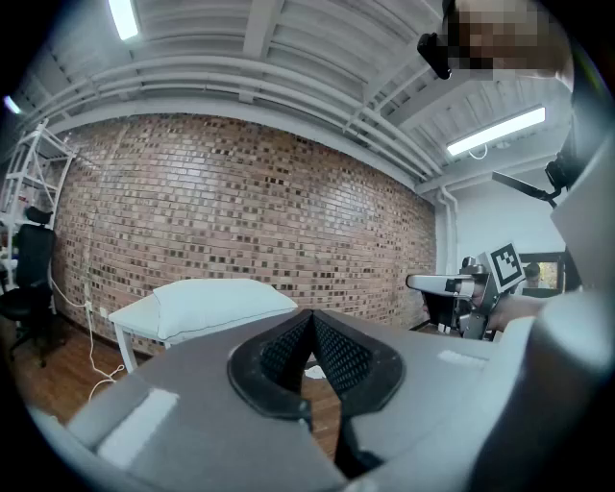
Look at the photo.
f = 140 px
Please verify whether the lens is less than 0.74 m from point x=392, y=198.
Answer:
nope
Give me the range from the camera to point x=280, y=215. Give it in m.
Answer:
1.20
What distance is point x=431, y=211 from the camera at (m)?
Answer:
2.28
Which of point x=325, y=185 or point x=285, y=271 is the shorter distance from the camera?
Answer:
point x=285, y=271
